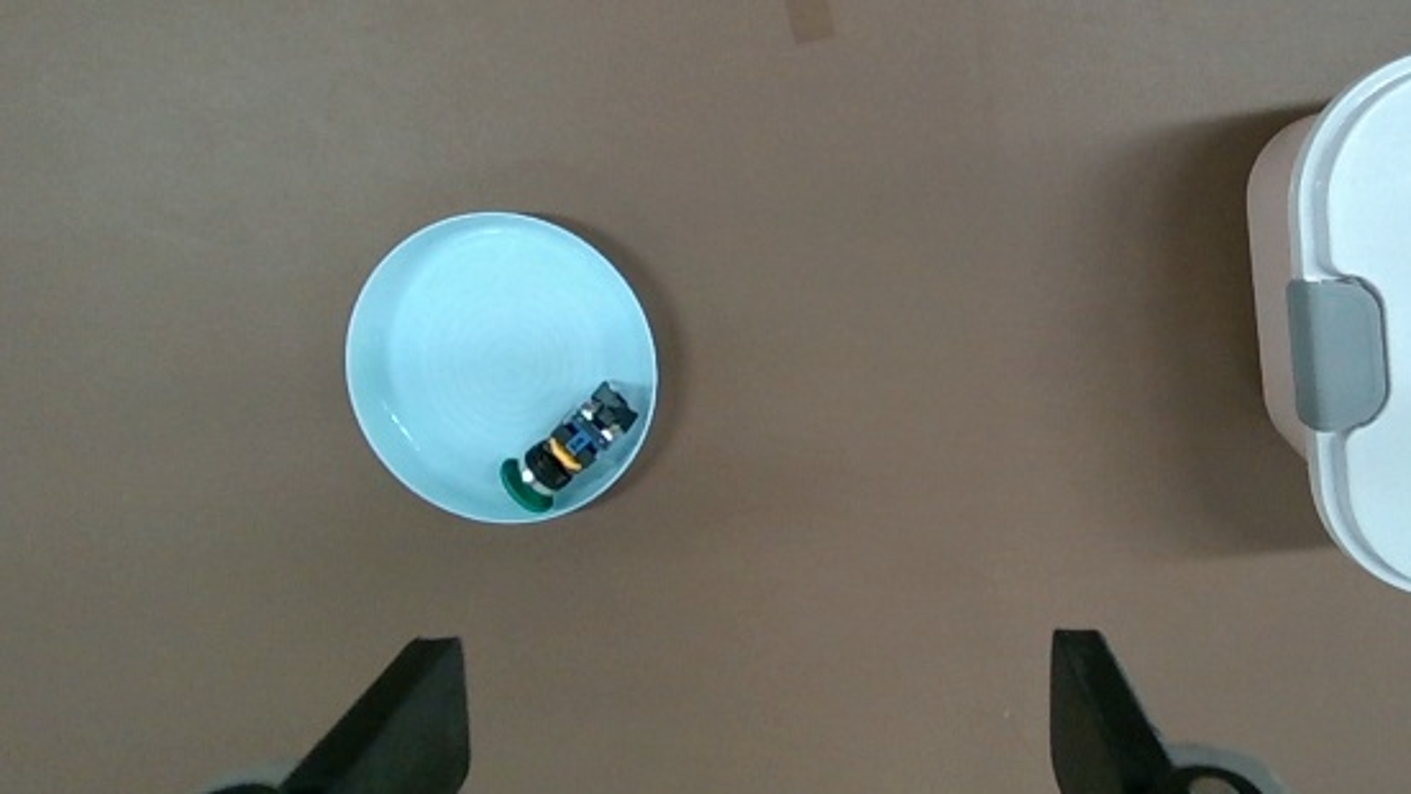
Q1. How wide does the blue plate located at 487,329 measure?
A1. about 0.186 metres

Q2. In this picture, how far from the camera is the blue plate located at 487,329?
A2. about 0.591 metres

